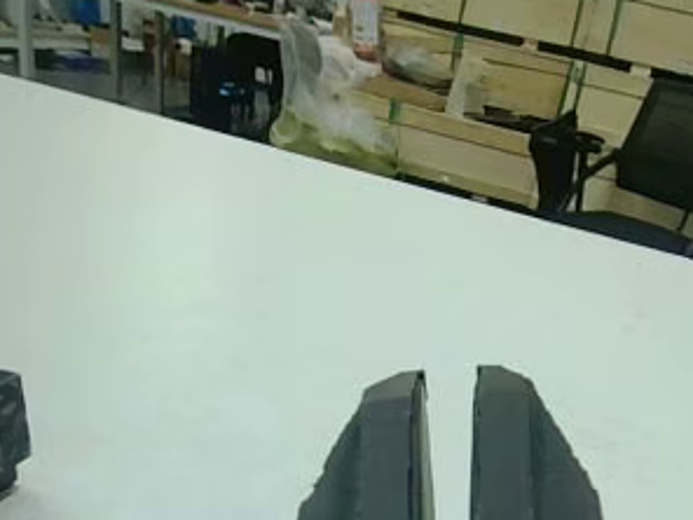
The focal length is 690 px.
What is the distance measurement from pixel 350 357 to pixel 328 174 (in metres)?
0.382

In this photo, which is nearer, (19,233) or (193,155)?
(19,233)

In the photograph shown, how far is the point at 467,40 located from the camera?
3.149 metres

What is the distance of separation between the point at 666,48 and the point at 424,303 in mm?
2540

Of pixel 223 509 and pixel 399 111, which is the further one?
pixel 399 111

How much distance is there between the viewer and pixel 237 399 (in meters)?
0.266

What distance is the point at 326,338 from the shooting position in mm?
332

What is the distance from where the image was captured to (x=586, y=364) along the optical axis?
0.345m

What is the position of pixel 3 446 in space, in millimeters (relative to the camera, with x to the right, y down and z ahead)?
(-92, 51, 196)

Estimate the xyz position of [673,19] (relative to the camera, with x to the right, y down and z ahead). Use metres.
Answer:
(1.148, -0.839, 2.537)

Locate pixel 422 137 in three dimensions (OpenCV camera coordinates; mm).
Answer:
(306, -474, 2891)

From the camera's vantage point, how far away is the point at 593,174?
8.052ft

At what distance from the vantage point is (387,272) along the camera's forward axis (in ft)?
1.420

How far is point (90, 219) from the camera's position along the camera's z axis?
0.444m

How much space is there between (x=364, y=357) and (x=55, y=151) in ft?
1.206

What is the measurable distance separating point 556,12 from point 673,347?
2835mm

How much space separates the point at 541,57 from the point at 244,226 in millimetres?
2774

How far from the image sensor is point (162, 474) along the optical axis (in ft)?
0.711

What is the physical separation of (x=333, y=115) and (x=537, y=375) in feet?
8.178

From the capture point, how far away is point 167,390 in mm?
268

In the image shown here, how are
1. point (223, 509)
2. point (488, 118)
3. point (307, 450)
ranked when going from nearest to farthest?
point (223, 509) → point (307, 450) → point (488, 118)

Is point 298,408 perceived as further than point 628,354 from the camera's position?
No

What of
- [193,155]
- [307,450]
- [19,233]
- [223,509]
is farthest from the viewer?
[193,155]
